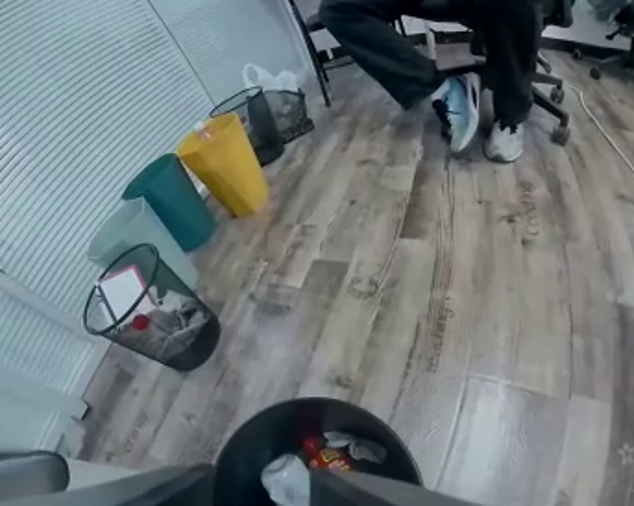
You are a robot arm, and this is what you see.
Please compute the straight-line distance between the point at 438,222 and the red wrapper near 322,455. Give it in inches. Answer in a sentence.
The red wrapper near 322,455 lies at a distance from the point at 438,222 of about 23 inches.
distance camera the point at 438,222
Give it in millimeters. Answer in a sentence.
Along the camera's viewing axis, the point at 438,222 is 686 millimeters out.
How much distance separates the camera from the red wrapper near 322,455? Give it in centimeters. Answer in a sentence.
The red wrapper near 322,455 lies at roughly 35 centimeters from the camera.
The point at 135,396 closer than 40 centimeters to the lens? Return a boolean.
False
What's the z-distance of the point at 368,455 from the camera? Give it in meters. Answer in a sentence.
The point at 368,455 appears at a camera distance of 0.34 meters.
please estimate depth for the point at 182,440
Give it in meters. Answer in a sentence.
The distance between the lens and the point at 182,440 is 0.46 meters.
